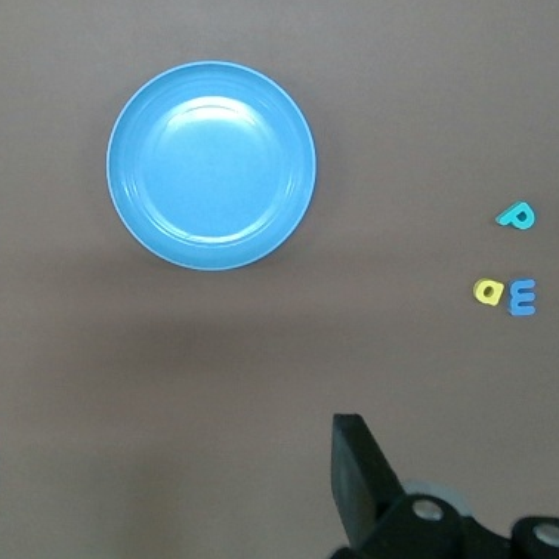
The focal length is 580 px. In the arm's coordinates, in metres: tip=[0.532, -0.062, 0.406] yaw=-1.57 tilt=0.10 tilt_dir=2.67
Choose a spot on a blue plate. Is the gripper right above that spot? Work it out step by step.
Blue plate: pixel (212, 148)
Going straight down, the gripper lands at: (209, 201)
Gap right in the picture ~ 0.004 m
Gap up in the picture ~ 0.051 m
Picture right, in the arm's axes = (cos(yaw), sin(yaw)) = (cos(-1.57), sin(-1.57)) = (0.001, -1.000)
Picture up, in the arm's axes = (-sin(yaw), cos(yaw)) = (1.000, 0.001)
Move = gap right * picture right + gap up * picture up = 0.004 * (0.001, -1.000) + 0.051 * (1.000, 0.001) = (0.051, -0.004) m
Target = tip + move = (0.532, -0.062) + (0.051, -0.004) = (0.583, -0.066) m
Length of the move = sqrt(0.051**2 + (-0.004)**2) = 0.051 m
Lined up (within 0.02 m)? 0.051 >= 0.02, so no
